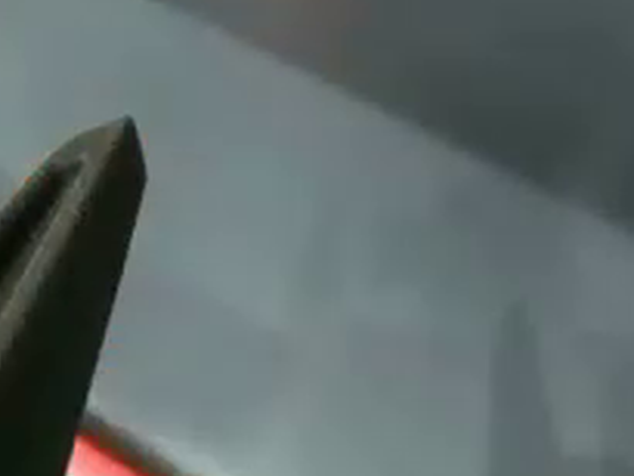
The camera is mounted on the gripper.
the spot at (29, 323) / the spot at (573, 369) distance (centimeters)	26
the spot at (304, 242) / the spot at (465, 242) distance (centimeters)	6
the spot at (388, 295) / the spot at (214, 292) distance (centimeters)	6
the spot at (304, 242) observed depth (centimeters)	36
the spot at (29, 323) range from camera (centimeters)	10
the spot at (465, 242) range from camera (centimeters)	36
